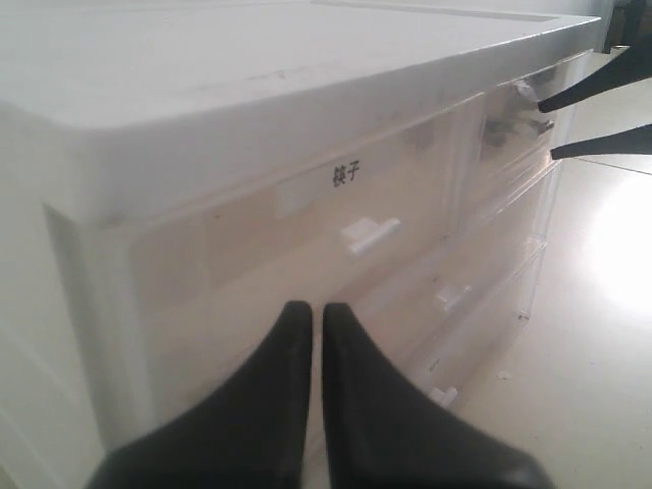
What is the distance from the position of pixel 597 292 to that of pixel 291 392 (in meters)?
0.460

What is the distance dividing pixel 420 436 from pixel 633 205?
667mm

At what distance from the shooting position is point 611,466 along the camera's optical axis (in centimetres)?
30.2

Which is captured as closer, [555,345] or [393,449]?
[393,449]

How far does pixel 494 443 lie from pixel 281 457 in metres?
0.026

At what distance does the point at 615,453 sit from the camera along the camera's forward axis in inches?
12.22

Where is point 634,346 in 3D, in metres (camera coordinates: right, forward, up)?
(0.244, 0.398, -0.098)

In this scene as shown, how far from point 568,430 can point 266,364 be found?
1.027ft

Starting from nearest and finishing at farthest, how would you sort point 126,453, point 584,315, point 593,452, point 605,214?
point 126,453 → point 593,452 → point 584,315 → point 605,214

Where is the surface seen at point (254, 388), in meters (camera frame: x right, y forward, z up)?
(-0.011, 0.076, -0.025)

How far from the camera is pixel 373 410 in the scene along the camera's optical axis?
0.230 ft

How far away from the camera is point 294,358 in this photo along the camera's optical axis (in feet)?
0.288

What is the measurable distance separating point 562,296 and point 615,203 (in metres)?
0.238

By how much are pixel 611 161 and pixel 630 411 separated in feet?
1.674

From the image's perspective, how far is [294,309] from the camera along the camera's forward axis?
0.362 ft

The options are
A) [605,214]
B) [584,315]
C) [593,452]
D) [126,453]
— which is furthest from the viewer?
[605,214]

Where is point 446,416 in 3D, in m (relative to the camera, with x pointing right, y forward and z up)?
(0.017, 0.070, -0.027)

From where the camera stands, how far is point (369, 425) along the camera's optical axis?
0.066 meters

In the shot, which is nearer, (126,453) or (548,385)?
(126,453)

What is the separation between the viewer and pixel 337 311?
0.358 ft

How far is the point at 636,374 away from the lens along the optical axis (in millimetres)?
371

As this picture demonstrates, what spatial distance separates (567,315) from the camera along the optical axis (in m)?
0.430
